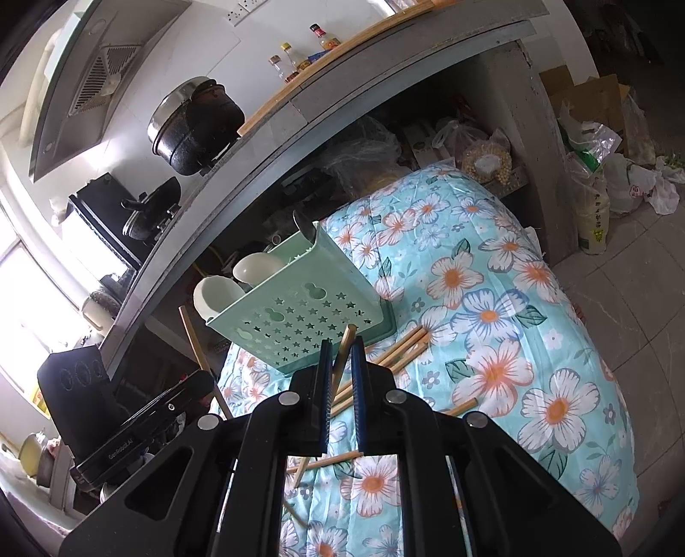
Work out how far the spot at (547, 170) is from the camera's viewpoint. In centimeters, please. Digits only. 45.6
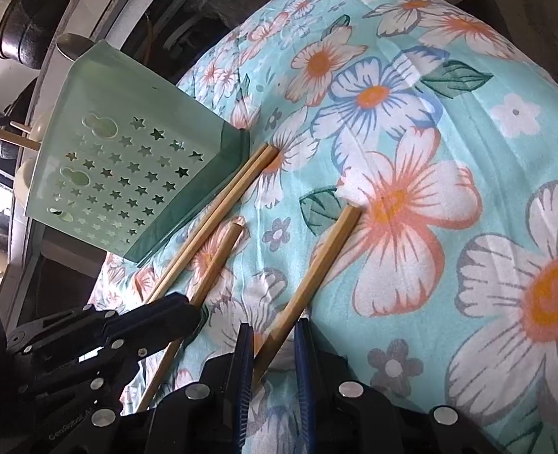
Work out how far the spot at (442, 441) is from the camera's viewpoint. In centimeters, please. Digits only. 5.1
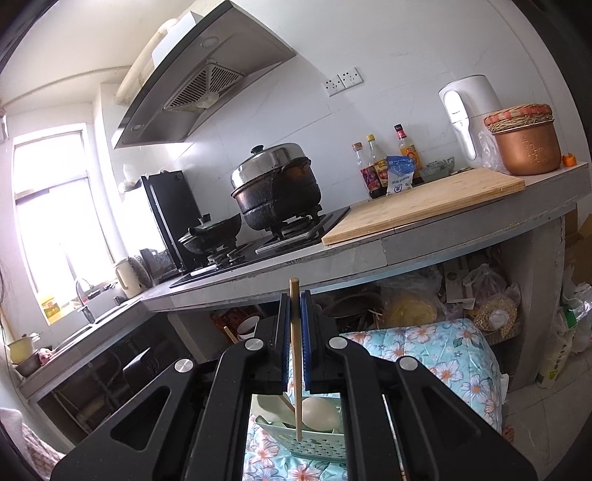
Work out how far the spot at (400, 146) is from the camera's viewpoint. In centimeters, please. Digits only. 78.8
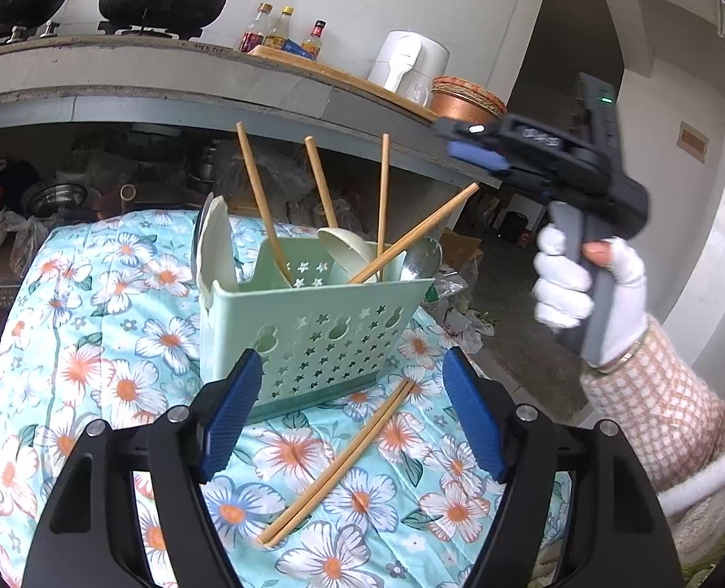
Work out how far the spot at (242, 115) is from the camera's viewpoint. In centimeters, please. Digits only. 35.8
